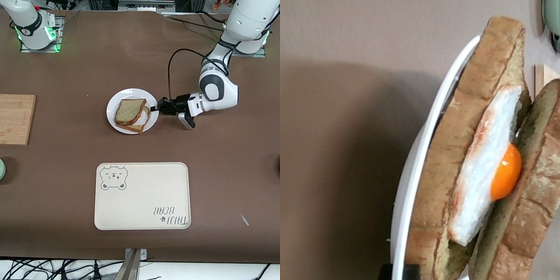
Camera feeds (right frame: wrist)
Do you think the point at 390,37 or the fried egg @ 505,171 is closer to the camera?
The nearer one is the fried egg @ 505,171.
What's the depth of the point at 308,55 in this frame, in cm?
Approximately 14.9 centimeters.
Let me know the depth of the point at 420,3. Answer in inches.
Its depth is about 9.5 inches.
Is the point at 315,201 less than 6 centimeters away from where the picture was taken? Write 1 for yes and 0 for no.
0
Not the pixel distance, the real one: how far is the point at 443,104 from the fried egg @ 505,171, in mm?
Somewhere around 47 millimeters.
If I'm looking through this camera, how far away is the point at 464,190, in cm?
That's 15.4 centimeters.
